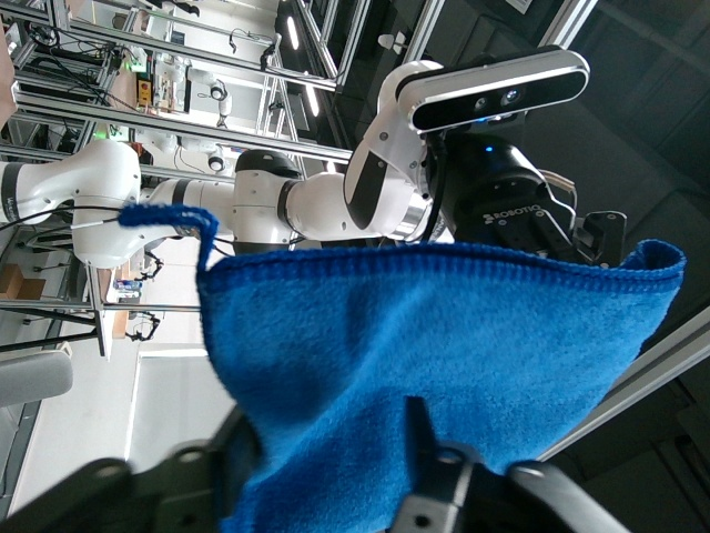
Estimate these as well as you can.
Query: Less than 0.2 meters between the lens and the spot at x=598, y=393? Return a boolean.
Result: True
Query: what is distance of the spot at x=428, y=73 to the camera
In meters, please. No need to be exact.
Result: Roughly 0.27 meters.
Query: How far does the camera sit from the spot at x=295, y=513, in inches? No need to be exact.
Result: Depth: 5 inches.
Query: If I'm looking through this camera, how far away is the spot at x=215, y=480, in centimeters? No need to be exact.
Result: It's about 11 centimeters away.
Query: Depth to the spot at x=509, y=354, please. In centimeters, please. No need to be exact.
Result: About 14 centimeters.
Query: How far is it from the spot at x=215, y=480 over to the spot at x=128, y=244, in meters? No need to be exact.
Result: Somewhere around 0.74 meters.
